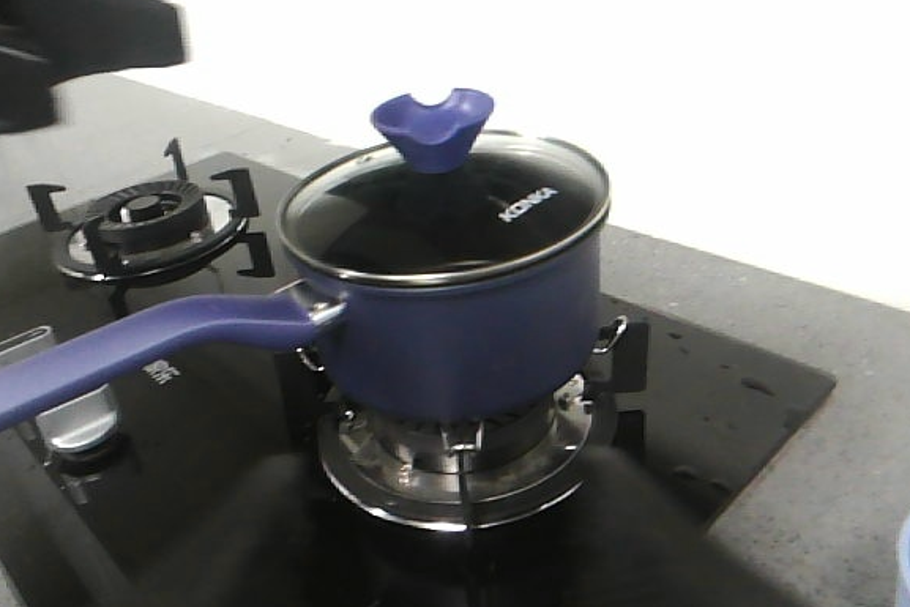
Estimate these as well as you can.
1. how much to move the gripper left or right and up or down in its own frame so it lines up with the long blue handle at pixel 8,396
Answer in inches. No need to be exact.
6 inches to the left, then 2 inches down
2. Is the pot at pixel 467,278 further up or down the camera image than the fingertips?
up
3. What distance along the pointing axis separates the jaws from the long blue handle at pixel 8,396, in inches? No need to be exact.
around 6 inches
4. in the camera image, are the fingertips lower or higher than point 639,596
higher
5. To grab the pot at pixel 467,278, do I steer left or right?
right
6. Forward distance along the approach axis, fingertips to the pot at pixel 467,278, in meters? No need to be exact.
around 0.21 meters
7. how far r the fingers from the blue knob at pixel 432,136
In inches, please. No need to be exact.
around 11 inches
